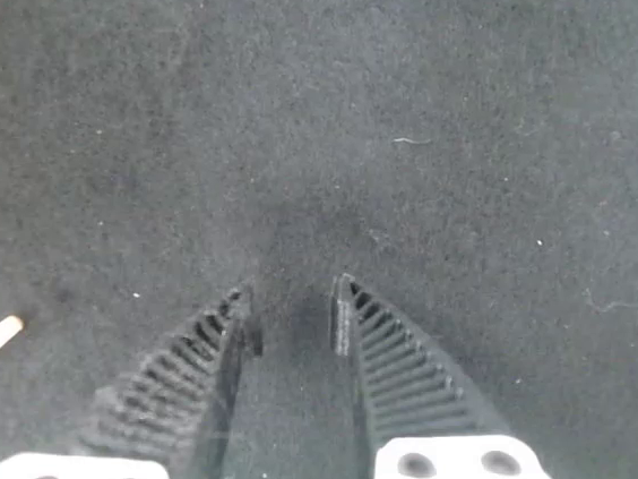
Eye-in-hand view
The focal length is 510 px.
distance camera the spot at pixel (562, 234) 147 millimeters
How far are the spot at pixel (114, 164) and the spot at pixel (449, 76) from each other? 93 millimeters
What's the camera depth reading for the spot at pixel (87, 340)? 132 millimeters
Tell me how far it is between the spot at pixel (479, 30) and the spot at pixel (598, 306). 84 millimeters
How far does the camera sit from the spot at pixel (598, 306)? 149 millimeters
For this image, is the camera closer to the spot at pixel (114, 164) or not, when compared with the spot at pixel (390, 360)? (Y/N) N
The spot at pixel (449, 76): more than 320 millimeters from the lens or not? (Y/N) N
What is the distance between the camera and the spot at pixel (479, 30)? 142 millimeters
